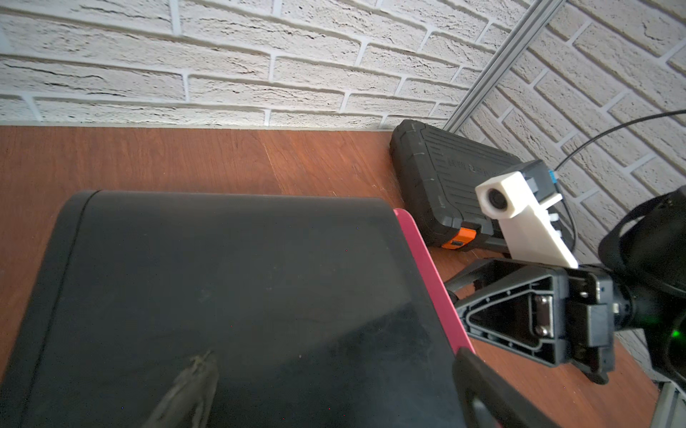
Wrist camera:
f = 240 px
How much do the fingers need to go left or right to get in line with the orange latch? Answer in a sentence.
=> Measured sideways from the fingers, the position of the orange latch is 20.9 cm right.
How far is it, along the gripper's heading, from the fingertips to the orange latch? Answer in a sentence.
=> The gripper's remaining advance to be level with the orange latch is 29.2 cm.
